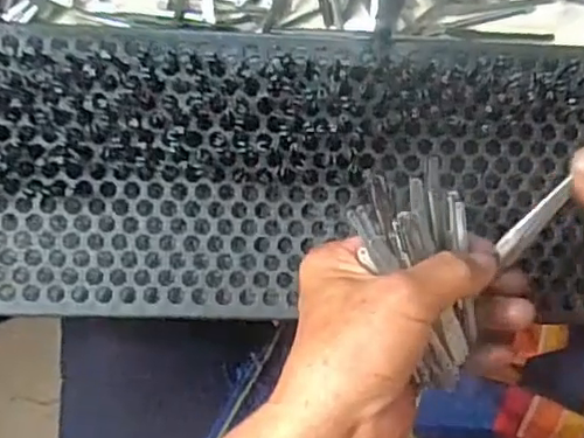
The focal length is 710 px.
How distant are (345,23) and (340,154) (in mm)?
103

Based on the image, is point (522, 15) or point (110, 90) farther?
point (522, 15)

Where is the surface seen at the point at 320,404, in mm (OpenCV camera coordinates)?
(11, 69, 262)

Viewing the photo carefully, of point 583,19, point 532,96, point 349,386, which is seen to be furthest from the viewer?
point 583,19

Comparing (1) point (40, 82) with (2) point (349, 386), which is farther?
(1) point (40, 82)

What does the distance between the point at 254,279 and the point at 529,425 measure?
19.3cm

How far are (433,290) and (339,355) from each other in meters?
0.050

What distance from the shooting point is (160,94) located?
1.216 ft

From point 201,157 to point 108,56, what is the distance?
0.220 feet

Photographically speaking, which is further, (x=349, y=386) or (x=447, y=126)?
(x=447, y=126)

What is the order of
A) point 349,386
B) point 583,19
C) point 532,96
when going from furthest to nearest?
point 583,19
point 532,96
point 349,386

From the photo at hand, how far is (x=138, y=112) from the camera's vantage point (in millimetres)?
371

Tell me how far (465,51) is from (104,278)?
217mm

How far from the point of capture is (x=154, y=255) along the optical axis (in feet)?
1.217

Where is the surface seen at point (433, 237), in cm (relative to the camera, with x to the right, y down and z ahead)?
(6.6, 0.9, 31.9)

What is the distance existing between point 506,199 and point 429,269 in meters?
0.095

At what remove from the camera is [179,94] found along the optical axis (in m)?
0.370

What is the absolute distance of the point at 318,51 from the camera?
36.7 centimetres

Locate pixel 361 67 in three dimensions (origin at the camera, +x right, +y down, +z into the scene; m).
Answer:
(0.037, -0.077, 0.366)

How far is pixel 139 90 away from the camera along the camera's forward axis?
37.2cm

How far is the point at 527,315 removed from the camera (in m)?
0.320

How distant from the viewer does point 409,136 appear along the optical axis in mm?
366

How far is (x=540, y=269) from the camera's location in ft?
1.179
